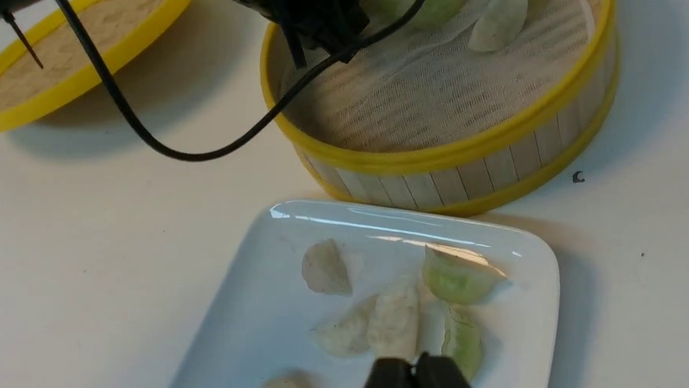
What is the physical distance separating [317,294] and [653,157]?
25.0cm

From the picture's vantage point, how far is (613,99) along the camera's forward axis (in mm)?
506

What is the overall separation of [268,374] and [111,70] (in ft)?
0.984

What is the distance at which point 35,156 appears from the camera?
0.710m

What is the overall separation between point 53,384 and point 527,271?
36.1 centimetres

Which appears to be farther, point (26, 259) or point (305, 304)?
point (26, 259)

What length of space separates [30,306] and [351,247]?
0.281m

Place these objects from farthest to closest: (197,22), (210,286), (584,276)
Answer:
(197,22) → (210,286) → (584,276)

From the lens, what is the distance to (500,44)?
1.742 feet

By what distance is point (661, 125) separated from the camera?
1.580 ft

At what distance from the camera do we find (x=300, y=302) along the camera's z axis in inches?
19.56

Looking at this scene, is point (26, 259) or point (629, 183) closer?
point (629, 183)

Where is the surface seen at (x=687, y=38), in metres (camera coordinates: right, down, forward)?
(0.255, -0.116, 0.516)

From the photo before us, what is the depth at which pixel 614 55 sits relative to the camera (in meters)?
0.479

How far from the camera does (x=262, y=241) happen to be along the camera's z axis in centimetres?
53.1

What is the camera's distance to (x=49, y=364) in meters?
0.550

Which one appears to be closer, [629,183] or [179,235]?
[629,183]

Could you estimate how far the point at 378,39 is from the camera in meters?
0.572

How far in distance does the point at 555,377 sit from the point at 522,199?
0.132 m

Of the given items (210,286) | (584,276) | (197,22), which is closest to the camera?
(584,276)

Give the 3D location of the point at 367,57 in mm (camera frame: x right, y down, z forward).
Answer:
(19, -111, 578)

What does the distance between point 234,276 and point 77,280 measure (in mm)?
157

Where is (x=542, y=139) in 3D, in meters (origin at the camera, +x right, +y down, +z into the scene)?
(0.128, -0.035, 0.451)
